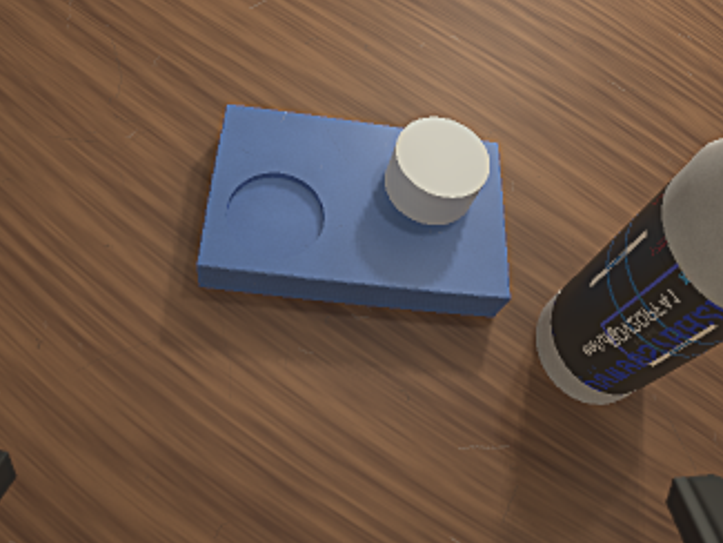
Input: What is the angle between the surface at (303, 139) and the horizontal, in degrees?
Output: 0 degrees
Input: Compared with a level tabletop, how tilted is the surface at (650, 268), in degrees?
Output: 90 degrees
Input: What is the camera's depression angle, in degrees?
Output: 63 degrees
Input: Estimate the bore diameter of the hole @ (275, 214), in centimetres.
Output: 3.6 cm
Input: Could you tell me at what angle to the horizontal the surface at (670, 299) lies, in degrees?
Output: 90 degrees
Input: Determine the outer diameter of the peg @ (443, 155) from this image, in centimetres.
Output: 3.6 cm
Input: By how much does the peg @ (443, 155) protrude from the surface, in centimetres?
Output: 2.0 cm
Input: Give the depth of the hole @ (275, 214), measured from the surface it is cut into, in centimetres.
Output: 0.3 cm
